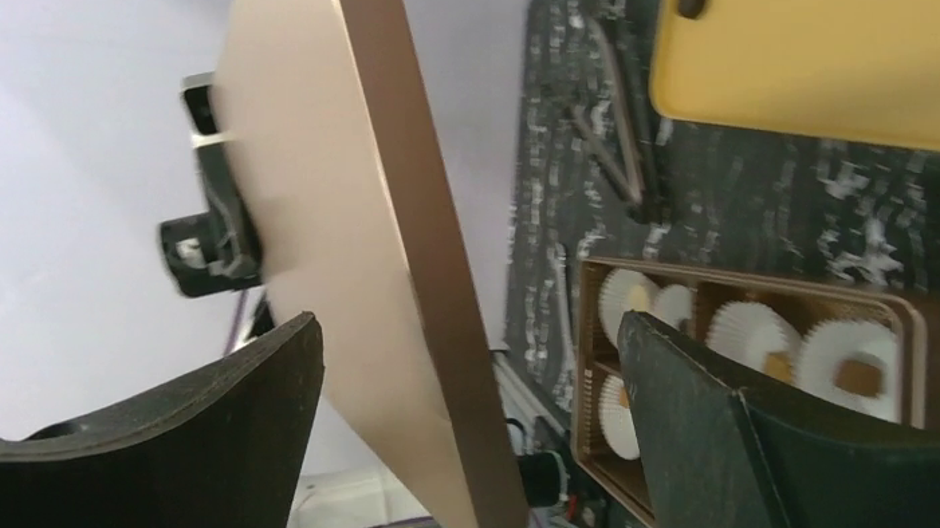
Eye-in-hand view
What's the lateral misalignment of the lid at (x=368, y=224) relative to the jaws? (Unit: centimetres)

left 2.9 centimetres

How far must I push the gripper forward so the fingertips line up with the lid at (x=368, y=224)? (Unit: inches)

1.0 inches

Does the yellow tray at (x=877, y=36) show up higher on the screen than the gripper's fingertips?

yes

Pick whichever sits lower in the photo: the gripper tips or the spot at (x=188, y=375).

the spot at (x=188, y=375)

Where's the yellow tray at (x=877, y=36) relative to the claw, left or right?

right

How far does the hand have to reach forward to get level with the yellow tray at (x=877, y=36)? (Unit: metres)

0.213 metres

